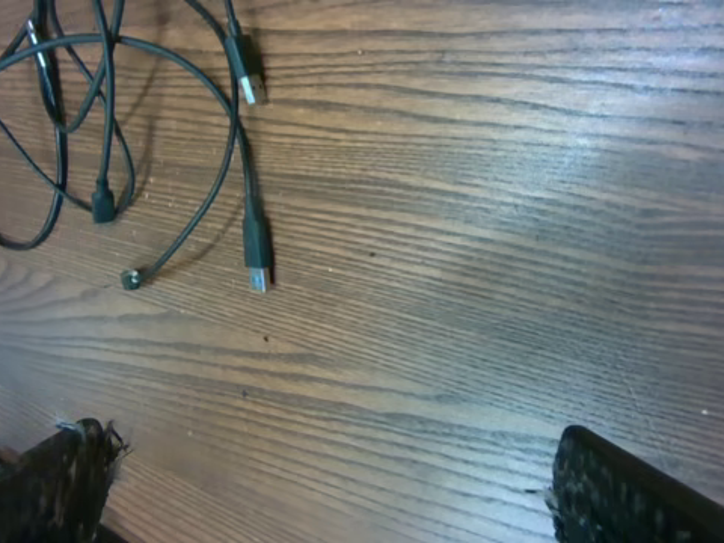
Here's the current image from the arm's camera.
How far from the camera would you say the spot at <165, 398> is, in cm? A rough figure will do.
Around 32 cm
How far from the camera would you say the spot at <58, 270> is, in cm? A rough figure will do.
Around 35 cm
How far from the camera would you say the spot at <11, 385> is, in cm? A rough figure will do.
Around 41 cm
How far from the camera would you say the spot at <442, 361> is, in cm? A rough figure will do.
Around 22 cm
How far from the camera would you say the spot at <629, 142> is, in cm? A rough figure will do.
Around 17 cm
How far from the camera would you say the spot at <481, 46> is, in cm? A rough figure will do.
Around 19 cm
